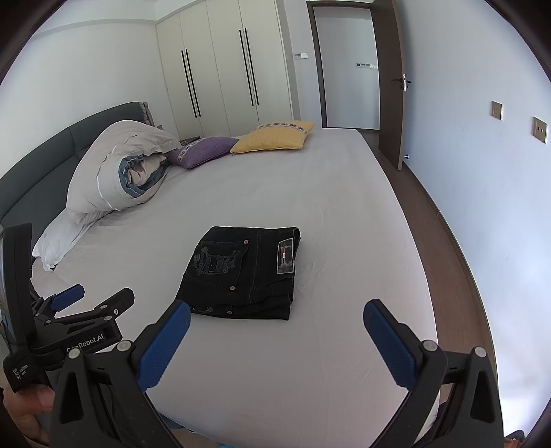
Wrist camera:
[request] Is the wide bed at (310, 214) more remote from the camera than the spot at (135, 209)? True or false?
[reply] false
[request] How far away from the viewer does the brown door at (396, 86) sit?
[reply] about 1.524 m
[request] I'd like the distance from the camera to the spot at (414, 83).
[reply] about 1.288 m
